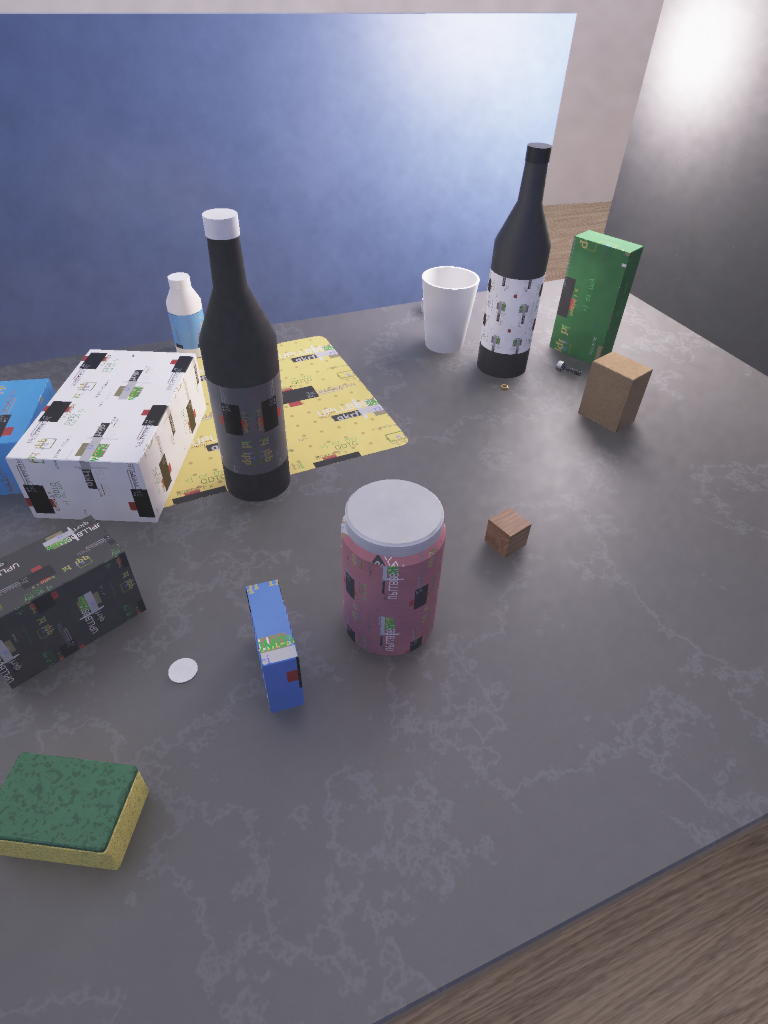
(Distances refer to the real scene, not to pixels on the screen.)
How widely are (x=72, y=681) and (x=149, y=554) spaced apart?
154mm

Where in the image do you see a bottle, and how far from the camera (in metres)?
(184, 314), 0.899 metres

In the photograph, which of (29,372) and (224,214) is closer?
(224,214)

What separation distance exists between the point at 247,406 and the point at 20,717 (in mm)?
341

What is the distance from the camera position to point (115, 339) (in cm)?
120.4

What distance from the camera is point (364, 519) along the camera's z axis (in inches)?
18.97

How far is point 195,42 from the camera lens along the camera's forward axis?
0.962 metres

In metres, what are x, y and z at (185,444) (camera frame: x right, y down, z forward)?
(-0.247, -0.084, 0.764)

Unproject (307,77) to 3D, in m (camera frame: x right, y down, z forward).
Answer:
(-0.131, -0.742, 1.049)

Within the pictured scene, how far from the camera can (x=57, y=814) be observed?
1.358ft

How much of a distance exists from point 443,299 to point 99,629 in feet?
2.129

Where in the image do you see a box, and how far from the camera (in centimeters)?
[275, 646], 48.1 centimeters

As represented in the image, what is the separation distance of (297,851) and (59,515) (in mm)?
447

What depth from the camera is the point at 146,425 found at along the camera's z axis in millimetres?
670

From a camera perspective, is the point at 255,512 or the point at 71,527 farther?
the point at 255,512

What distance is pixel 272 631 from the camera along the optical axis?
491mm

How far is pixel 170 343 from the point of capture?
3.214 feet

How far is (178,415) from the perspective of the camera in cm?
73.4
